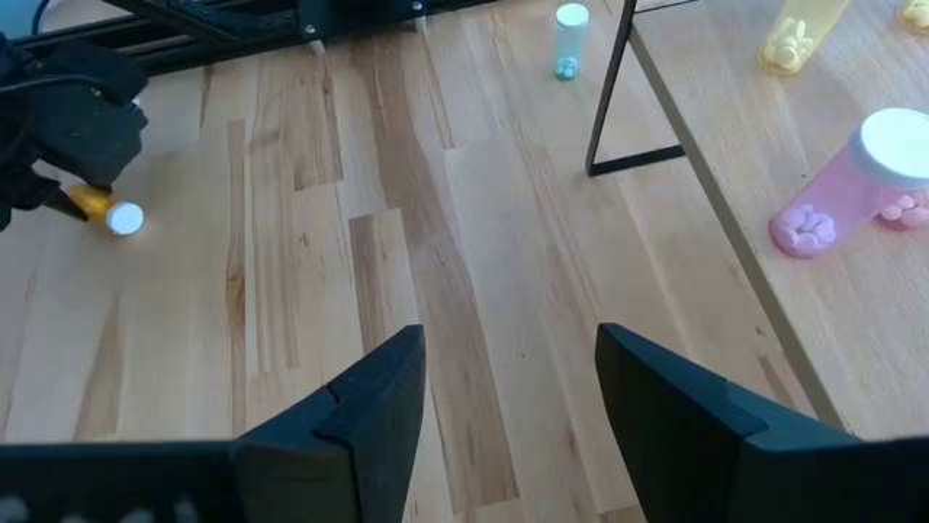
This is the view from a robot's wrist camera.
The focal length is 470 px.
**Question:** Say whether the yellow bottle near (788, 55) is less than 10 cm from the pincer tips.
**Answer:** no

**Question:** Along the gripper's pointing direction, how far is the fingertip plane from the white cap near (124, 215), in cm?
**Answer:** 27.7 cm

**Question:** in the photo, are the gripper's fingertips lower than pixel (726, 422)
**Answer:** no

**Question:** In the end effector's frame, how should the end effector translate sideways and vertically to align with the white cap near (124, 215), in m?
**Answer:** left 0.301 m / down 0.044 m

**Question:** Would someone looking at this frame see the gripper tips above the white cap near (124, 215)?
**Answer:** no

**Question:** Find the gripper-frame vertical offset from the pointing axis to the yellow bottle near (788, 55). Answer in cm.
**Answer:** up 7.0 cm

